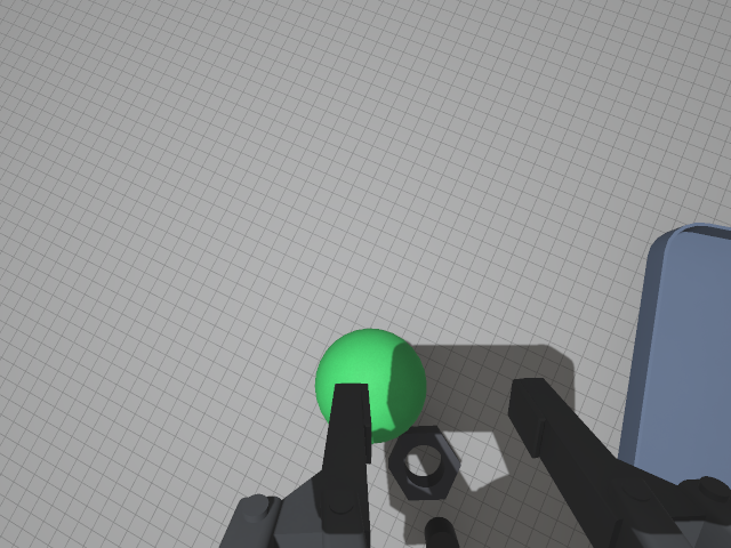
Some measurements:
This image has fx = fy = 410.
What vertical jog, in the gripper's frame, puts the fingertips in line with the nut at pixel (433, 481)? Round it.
13 centimeters down.
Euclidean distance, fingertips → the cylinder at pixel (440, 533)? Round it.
Around 17 centimeters.
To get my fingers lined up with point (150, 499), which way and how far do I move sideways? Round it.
16 centimeters to the left.
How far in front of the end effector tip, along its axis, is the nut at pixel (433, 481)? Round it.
Around 10 centimeters.
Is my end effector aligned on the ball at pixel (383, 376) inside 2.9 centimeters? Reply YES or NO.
NO.
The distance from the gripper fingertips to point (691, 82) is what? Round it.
Around 33 centimeters.
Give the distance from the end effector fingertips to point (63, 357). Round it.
Around 30 centimeters.
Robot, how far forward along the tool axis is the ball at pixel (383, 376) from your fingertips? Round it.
Around 9 centimeters.
